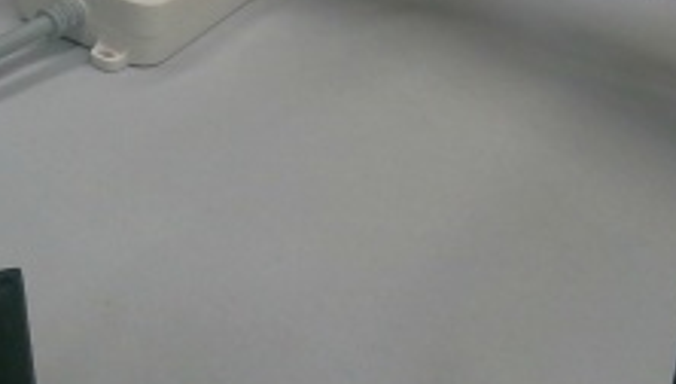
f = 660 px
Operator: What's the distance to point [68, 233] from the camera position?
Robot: 19.5 centimetres
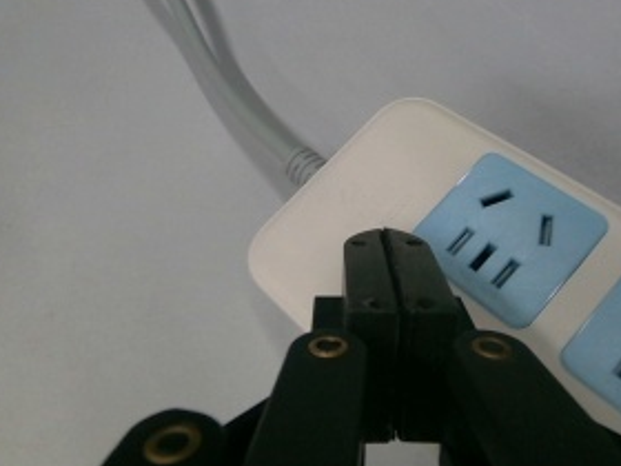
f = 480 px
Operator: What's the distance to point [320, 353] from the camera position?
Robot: 6.8 centimetres
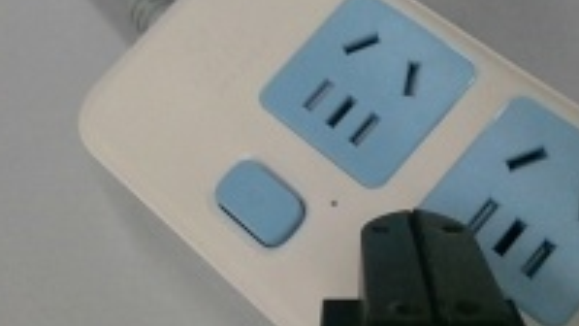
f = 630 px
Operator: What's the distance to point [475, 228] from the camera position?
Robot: 11.5 centimetres
